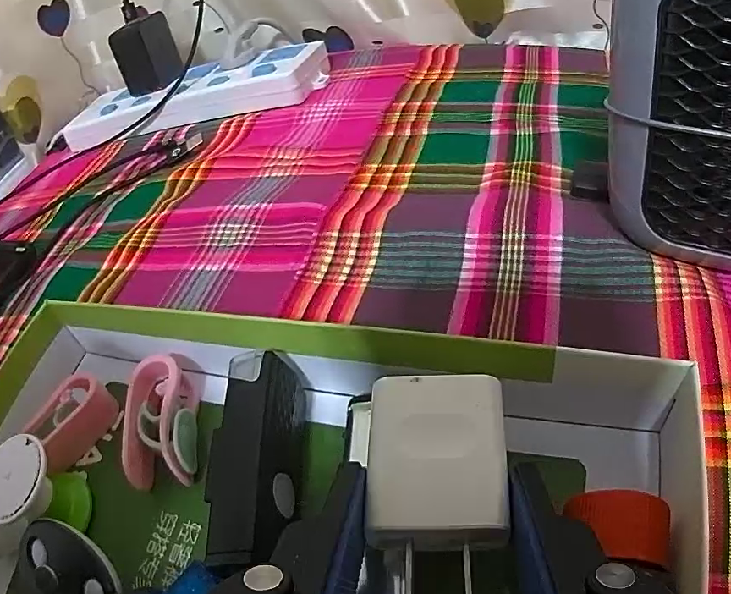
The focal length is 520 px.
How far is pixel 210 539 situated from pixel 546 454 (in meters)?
0.095

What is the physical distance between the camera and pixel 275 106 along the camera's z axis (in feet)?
1.174

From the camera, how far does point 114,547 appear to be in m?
0.145

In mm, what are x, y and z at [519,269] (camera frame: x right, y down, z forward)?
(59, -11, 194)

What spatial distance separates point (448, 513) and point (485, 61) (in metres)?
0.346

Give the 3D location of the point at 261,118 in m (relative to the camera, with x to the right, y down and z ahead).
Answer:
(-0.075, -0.125, 0.348)

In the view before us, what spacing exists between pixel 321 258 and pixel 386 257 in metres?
0.029

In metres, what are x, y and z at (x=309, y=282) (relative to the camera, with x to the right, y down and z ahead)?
(-0.023, -0.006, 0.214)

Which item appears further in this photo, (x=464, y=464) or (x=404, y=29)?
(x=404, y=29)

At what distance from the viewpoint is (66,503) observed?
0.492 feet

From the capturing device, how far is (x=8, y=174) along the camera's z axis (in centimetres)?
47.3

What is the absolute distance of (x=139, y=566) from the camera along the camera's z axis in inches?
5.46

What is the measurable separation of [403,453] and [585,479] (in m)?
0.057

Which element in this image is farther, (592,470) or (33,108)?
(33,108)

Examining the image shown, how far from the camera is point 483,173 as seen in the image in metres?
0.246

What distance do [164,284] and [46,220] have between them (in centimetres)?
18.6

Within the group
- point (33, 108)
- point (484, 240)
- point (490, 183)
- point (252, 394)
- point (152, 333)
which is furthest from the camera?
point (33, 108)

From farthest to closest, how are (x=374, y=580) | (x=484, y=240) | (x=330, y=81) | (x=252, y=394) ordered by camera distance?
(x=330, y=81) → (x=484, y=240) → (x=252, y=394) → (x=374, y=580)

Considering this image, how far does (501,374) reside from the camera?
0.135 metres

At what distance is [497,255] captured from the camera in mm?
200

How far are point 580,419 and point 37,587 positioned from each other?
6.77 inches

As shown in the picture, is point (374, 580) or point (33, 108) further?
point (33, 108)

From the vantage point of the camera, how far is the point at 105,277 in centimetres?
25.5
